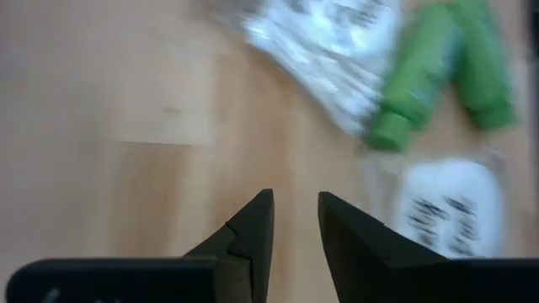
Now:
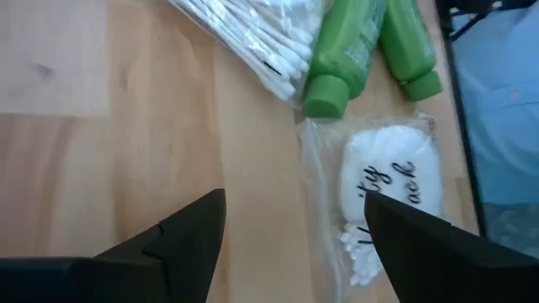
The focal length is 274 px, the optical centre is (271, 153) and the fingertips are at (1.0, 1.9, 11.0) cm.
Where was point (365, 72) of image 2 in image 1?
[429, 109]
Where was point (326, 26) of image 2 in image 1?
[398, 66]
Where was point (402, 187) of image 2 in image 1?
[457, 221]
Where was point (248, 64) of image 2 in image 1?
[322, 105]
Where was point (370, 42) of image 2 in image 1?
[438, 80]
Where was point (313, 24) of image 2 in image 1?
[383, 67]
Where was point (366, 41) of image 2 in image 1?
[434, 79]
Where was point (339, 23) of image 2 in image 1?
[408, 65]
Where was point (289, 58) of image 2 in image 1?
[356, 99]
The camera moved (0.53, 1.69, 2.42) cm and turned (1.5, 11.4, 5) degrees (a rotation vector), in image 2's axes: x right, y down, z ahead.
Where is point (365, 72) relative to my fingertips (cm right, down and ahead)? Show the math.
In image 1: (429, 109)
Lens distortion: small
Without the rotation = (429, 109) rotated by (-1.5, -11.4, -5) degrees = (359, 110)
Parallax in y = 110 - 72 = 38 px
Pixels from centre = 110 - 153 = -43 px
Depth = (focal length × move down - pixels from centre × move ahead) / parallax = (274 × 1.69 - (-43) × 2.42) / 38 = (463.06 - (-104.06)) / 38 = 567.12 / 38 = 14.9 cm
Right of the camera = (x - centre x) × depth / focal length = (365 - 271) × 14.9 / 274 = 5.1 cm
Down from the camera = (y - centre y) × depth / focal length = (72 - 153) × 14.9 / 274 = -4.4 cm
Offset = (right, down, depth) - fingertips = (5.1, -4.4, 14.9) - (1.0, 1.9, 11.0) = (4.1, -6.3, 3.9) cm
If I closed now, would that point be between the fingertips? no
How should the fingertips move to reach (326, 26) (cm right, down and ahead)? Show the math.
In image 1: (398, 66)
Lens distortion: small
Without the rotation = (398, 66) rotated by (-1.5, -11.4, -5) degrees = (329, 71)
Parallax in y = 71 - 26 = 45 px
Pixels from centre = 71 - 153 = -82 px
Depth = (focal length × move down - pixels from centre × move ahead) / parallax = (274 × 1.69 - (-82) × 2.42) / 45 = (463.06 - (-198.44)) / 45 = 661.5 / 45 = 14.7 cm
Right of the camera = (x - centre x) × depth / focal length = (326 - 271) × 14.7 / 274 = 3.0 cm
Down from the camera = (y - centre y) × depth / focal length = (26 - 153) × 14.7 / 274 = -6.8 cm
Offset = (right, down, depth) - fingertips = (3.0, -6.8, 14.7) - (1.0, 1.9, 11.0) = (2.0, -8.7, 3.7) cm
If I closed now, would that point be between the fingertips? no
